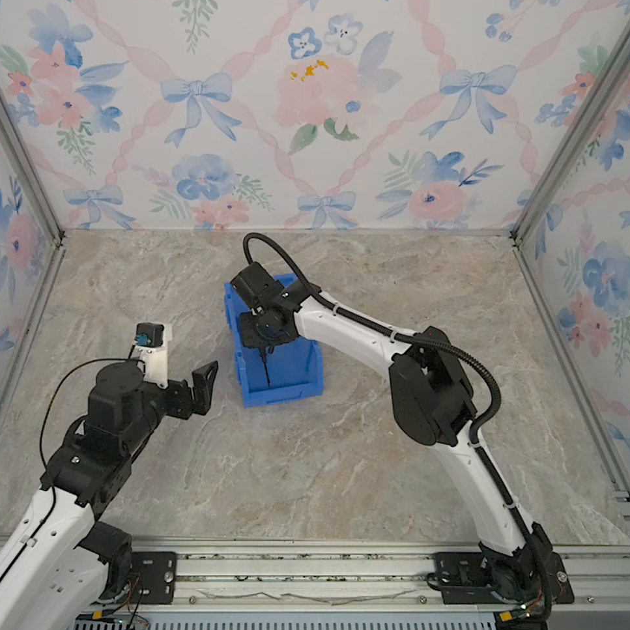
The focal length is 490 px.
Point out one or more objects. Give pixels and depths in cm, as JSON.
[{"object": "aluminium base rail", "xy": [213, 577], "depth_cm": 76.9}]
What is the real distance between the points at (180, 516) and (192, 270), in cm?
53.9
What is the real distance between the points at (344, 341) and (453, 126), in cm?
62.4
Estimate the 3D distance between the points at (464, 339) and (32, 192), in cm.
101.9
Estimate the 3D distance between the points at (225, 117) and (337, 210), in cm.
36.9
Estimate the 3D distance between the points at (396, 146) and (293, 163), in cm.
22.9
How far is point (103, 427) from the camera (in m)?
0.583
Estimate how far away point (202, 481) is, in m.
0.851
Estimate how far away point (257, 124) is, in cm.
103.6
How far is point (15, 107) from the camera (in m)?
0.993
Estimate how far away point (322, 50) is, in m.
0.914
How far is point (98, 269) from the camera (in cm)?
115.5
